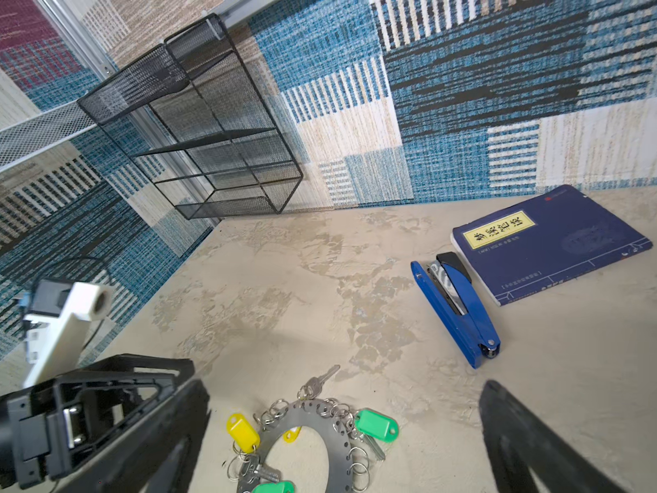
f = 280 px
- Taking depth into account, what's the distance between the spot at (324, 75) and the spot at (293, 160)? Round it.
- around 17 cm
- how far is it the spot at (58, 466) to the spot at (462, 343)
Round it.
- around 37 cm
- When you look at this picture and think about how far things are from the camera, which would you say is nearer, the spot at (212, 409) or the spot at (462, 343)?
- the spot at (462, 343)
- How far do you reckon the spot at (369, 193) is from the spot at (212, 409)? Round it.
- around 46 cm
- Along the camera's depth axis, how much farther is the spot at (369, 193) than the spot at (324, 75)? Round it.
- around 12 cm
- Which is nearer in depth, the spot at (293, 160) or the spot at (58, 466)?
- the spot at (58, 466)
